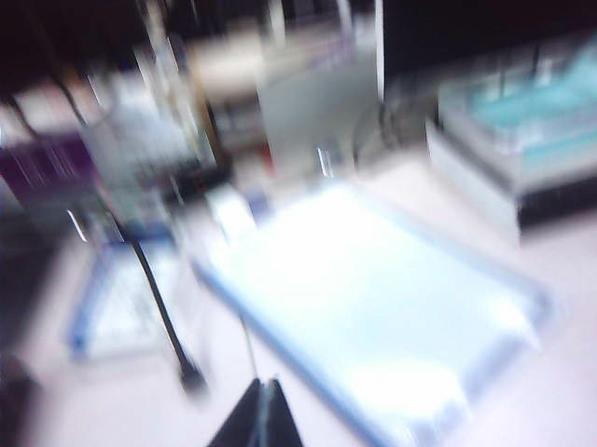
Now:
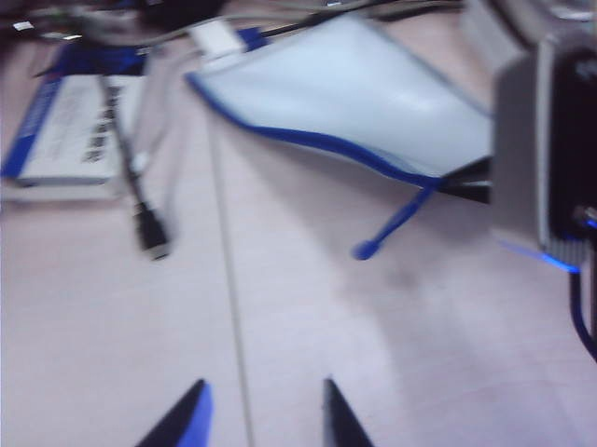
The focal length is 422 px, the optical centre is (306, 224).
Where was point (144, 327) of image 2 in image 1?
out of view
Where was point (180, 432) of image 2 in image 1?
on the gripper
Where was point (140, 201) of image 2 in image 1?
[182, 358]
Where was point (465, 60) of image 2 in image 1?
[440, 185]
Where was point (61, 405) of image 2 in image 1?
out of view
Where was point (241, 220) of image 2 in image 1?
[268, 360]
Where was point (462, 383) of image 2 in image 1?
out of view
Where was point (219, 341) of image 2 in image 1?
out of view
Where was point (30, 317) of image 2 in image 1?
out of view
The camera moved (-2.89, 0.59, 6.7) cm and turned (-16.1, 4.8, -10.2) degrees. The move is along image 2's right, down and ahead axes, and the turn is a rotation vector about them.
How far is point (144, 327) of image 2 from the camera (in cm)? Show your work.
Match in image 1: out of view, so can't triangulate
Estimated depth ≈ 30.2 cm
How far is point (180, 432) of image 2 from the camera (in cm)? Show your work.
Match in image 1: it moves with the camera, so can't triangulate
Estimated depth ≈ 7.7 cm
